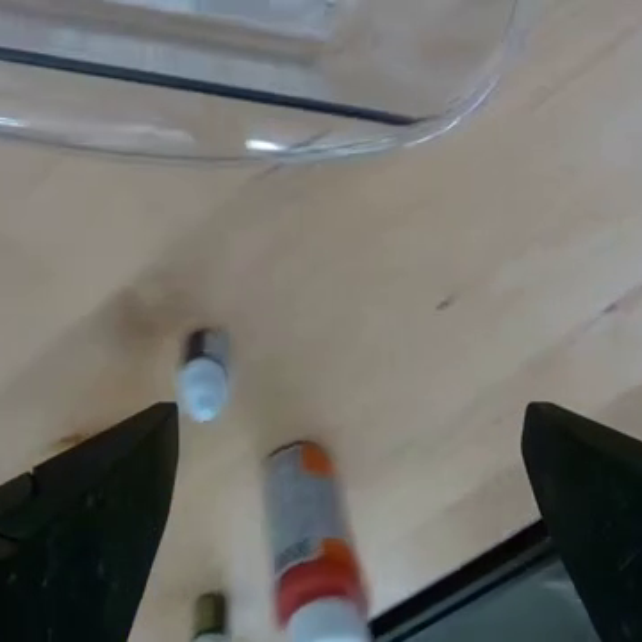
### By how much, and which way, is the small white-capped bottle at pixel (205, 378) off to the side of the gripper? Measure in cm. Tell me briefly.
It comes to 3.8 centimeters to the left.

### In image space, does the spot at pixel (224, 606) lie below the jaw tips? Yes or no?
Yes.

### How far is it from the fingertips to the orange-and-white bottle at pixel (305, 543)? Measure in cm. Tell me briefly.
About 11.9 centimeters.

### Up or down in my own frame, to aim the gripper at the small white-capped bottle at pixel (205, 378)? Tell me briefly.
Move down.

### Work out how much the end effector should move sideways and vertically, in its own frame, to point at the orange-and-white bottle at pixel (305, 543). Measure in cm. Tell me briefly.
You'd move 0.1 centimeters to the left and 9.2 centimeters down.

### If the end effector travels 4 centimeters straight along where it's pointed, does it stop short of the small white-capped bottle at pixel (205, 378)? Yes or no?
Yes.

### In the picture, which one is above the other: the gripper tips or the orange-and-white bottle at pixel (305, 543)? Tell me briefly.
In the picture, the gripper tips are above the orange-and-white bottle at pixel (305, 543).

